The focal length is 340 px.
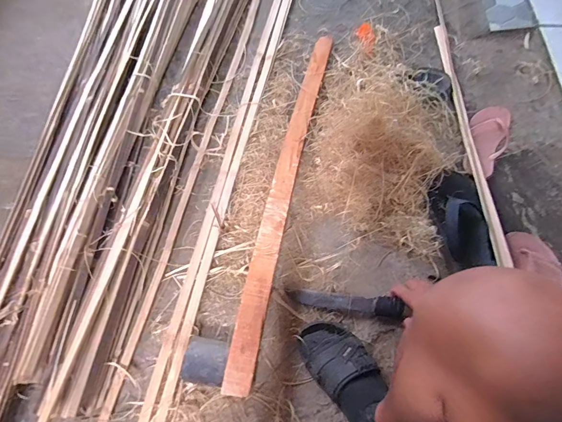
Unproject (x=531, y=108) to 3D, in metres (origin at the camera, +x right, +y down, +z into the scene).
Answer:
(0.643, -0.262, 0.871)

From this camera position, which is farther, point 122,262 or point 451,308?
point 122,262

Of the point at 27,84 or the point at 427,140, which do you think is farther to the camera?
the point at 27,84

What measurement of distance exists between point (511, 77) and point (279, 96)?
2.106ft

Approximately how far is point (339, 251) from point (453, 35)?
798 mm

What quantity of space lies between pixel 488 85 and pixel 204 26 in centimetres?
85.1

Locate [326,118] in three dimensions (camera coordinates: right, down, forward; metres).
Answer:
(0.115, -0.234, 0.857)

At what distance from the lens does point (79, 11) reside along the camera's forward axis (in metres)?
1.183

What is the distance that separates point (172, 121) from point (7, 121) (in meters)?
0.513

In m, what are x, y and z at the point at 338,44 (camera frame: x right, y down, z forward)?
(0.178, -0.508, 1.040)

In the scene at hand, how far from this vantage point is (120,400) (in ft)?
2.063

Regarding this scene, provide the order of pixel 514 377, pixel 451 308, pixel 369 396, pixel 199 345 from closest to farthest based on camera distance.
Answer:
pixel 514 377 → pixel 451 308 → pixel 369 396 → pixel 199 345

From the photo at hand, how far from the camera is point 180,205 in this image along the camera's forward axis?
0.816 m

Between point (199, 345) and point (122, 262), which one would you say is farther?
point (122, 262)

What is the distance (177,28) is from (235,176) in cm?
55.6

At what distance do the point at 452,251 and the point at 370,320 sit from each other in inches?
8.53

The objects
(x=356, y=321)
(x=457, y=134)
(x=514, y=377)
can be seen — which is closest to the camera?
(x=514, y=377)

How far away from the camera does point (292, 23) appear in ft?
3.550

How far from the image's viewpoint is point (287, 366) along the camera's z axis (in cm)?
65.5

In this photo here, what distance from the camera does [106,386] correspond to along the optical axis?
2.052 feet

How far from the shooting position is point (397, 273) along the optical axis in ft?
2.374

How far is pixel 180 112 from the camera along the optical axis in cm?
87.6

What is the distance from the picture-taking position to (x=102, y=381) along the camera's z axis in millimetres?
625
